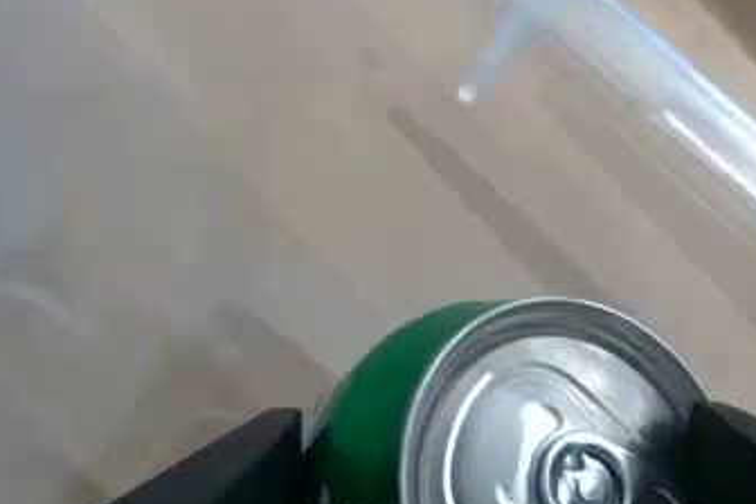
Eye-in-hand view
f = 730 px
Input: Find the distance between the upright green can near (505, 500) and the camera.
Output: The upright green can near (505, 500) sits about 9.3 cm away.
